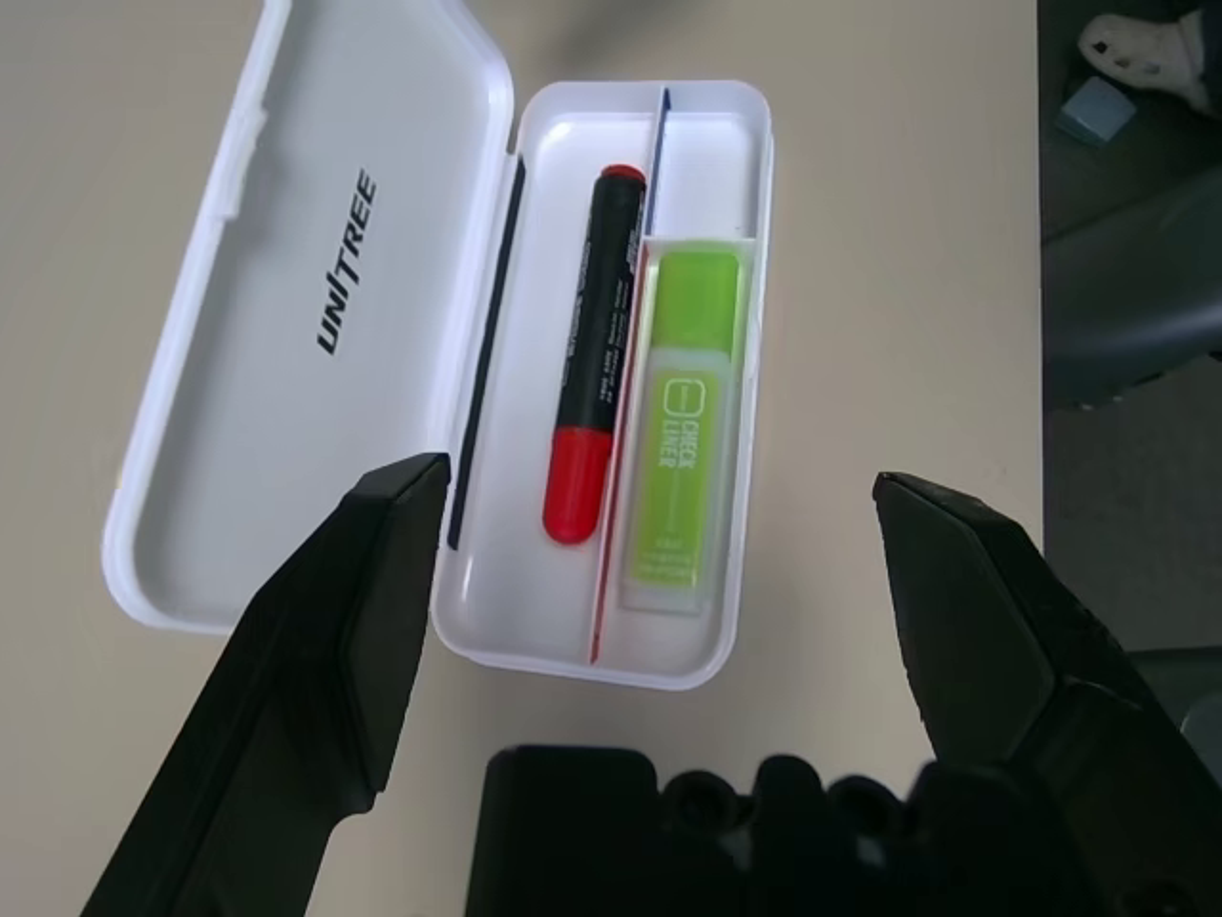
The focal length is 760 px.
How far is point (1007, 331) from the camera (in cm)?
22.8
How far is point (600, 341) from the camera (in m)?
0.230
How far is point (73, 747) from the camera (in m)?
0.233
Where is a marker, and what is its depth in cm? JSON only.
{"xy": [596, 354], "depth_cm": 22.9}
